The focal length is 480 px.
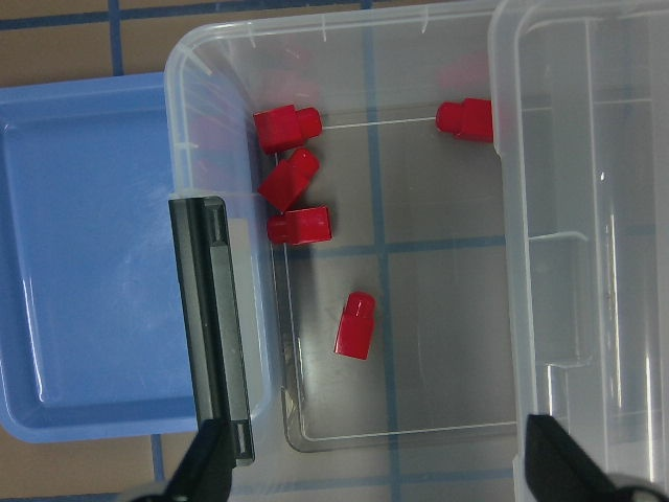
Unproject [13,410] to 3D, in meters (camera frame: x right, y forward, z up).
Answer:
(-0.308, 0.458, -0.150)

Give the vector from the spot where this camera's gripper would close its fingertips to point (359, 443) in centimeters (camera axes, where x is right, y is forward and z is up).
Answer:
(0.9, 32.6, -13.4)

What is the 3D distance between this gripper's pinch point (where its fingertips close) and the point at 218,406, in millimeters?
173

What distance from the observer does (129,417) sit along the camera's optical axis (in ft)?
1.538

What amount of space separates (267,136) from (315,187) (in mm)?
67

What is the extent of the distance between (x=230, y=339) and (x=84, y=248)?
0.251 metres

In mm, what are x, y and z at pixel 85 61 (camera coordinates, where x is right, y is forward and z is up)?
(-239, 459, 182)

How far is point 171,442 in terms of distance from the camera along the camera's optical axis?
0.488 metres

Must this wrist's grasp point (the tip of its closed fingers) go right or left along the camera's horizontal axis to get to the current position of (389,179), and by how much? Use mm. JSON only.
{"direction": "right", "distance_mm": 37}

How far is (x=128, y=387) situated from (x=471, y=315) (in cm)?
34.8

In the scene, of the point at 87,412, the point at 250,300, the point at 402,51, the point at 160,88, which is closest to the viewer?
the point at 402,51

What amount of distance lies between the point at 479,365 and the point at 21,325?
451 millimetres

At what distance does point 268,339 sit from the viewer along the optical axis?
0.446 m

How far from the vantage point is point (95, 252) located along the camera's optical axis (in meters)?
0.471

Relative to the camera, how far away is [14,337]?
46.6 centimetres

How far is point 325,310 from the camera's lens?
1.561 feet

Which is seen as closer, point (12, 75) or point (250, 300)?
point (250, 300)

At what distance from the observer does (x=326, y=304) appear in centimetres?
47.5

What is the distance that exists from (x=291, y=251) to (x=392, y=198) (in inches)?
4.35

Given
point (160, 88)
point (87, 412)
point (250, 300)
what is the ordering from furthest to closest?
point (87, 412) > point (160, 88) > point (250, 300)

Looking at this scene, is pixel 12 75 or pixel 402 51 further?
pixel 12 75

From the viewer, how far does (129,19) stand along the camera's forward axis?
45.6 cm

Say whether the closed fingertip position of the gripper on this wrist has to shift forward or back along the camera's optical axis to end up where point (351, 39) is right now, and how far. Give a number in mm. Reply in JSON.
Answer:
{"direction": "forward", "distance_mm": 147}

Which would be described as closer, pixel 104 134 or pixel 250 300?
pixel 250 300

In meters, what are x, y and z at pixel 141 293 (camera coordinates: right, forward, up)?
(-0.191, 0.474, -0.039)

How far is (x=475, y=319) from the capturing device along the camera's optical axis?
18.75 inches

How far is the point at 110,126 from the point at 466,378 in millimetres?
423
